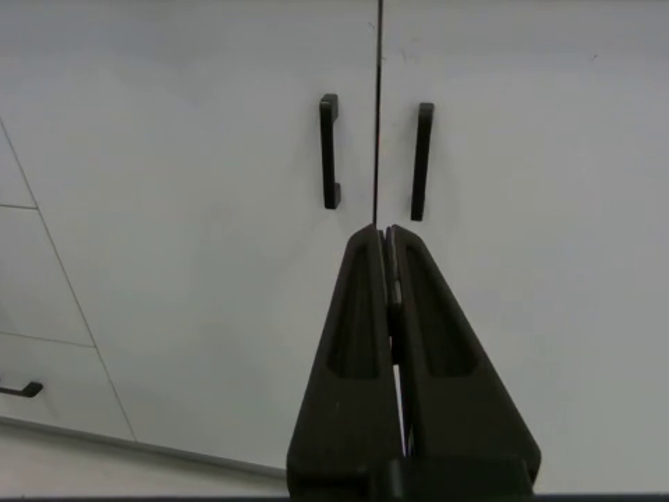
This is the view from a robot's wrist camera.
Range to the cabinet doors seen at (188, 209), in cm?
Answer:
The cabinet doors seen at (188, 209) sits about 47.7 cm away.
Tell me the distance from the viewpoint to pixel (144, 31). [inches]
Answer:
Its depth is about 15.3 in.
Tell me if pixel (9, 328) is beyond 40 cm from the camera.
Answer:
Yes
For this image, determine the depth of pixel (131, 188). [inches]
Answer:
Close to 18.9 in.
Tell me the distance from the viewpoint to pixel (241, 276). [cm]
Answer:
About 50.9 cm.
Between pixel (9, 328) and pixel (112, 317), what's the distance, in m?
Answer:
My estimate is 0.192 m.
